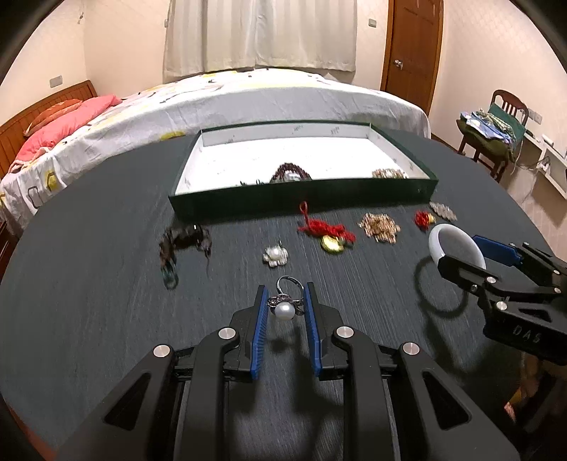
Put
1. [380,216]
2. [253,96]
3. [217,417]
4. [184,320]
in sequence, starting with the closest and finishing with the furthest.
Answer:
[217,417], [184,320], [380,216], [253,96]

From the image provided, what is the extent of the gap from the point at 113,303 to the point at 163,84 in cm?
197.4

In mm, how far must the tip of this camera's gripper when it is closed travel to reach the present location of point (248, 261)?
64

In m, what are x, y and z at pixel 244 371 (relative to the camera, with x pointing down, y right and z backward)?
(0.044, -0.014, -0.060)

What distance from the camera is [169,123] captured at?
0.472 m

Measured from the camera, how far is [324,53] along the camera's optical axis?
1356mm

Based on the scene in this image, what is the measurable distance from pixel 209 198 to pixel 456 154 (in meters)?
0.644

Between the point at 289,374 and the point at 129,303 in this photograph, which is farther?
the point at 129,303

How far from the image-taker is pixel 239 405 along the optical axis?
10.4cm

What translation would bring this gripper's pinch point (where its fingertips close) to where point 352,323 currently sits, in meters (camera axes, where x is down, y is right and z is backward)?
(0.029, 0.049, -0.015)

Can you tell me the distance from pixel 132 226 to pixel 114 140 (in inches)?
19.04

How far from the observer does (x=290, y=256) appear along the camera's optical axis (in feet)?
0.619

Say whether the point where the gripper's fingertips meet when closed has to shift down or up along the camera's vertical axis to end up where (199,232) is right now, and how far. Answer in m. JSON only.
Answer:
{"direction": "up", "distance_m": 0.039}

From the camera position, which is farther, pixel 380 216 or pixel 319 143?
pixel 319 143

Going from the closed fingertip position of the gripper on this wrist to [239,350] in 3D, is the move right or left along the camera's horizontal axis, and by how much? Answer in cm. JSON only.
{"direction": "left", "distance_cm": 1.7}

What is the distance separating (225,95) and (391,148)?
43.4cm

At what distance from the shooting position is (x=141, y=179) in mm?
298

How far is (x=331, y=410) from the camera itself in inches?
4.05

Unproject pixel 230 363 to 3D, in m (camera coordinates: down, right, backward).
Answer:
(0.043, -0.019, -0.063)

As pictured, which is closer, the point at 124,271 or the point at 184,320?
the point at 184,320

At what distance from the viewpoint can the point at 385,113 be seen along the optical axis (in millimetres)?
552

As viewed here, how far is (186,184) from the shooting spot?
9.85 inches

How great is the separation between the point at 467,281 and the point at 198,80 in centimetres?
156.9

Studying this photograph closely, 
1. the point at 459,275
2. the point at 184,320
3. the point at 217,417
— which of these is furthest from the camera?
the point at 184,320

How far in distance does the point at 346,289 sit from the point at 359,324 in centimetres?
3.2

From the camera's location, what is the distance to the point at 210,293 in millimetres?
161

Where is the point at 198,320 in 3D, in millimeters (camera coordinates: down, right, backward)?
(62, -66, -145)
